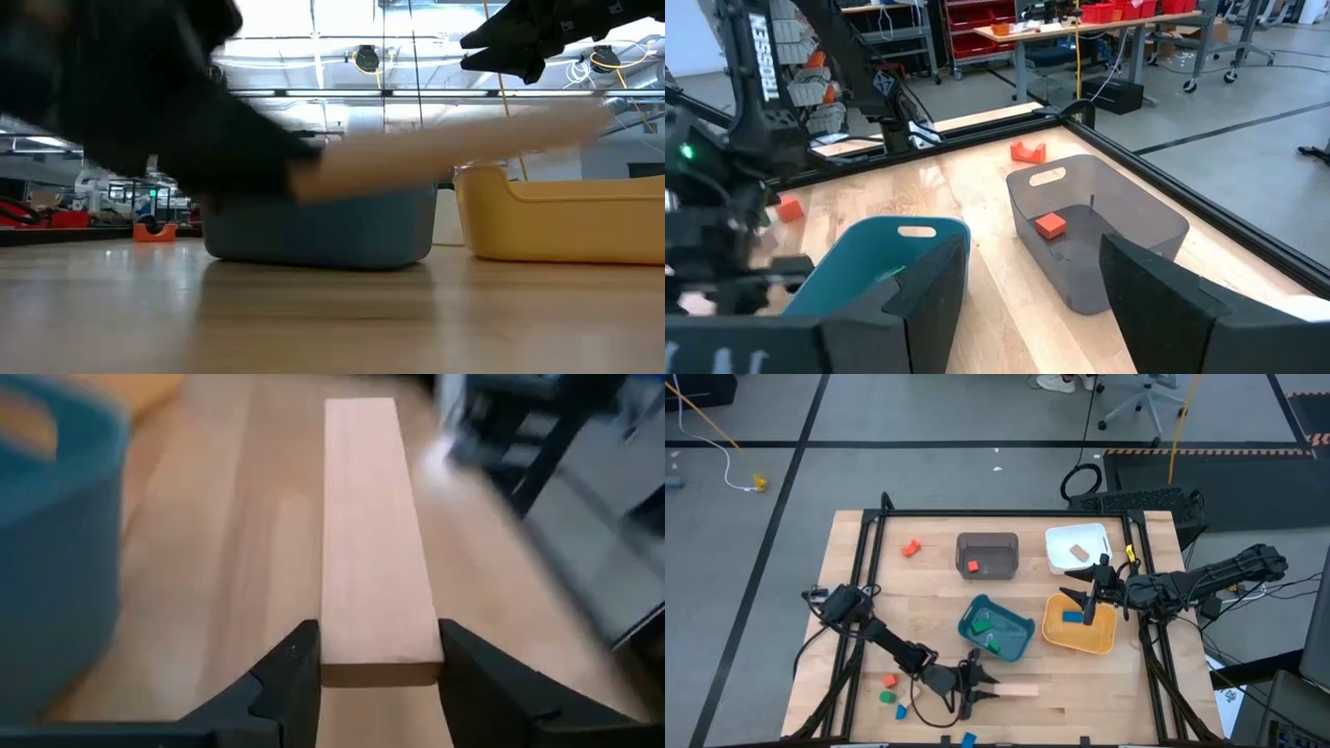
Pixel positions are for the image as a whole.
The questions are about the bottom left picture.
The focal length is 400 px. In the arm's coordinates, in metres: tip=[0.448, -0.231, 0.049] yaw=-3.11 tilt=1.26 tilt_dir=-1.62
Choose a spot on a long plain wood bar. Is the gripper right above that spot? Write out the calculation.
Long plain wood bar: at (370, 534)
Going straight down, the gripper lands at: (373, 644)
Gap right in the image ≈ -0.002 m
Gap up in the image ≈ 0.034 m
Image right, in the arm's axes = (cos(yaw), sin(yaw)) = (cos(-3.11), sin(-3.11)) = (-1.000, -0.032)
Image up, in the arm's axes = (-sin(yaw), cos(yaw)) = (0.032, -1.000)
Move = gap right × image right + gap up × image up = -0.002 × (-1.000, -0.032) + 0.034 × (0.032, -1.000) = (0.003, -0.034) m
Target = tip + move = (0.448, -0.231) + (0.003, -0.034) = (0.451, -0.265) m
Distance to move = √(0.003² + (-0.034)²) = 0.034 m
Lined up (within 0.02 m)? 0.034 ≥ 0.02, so no
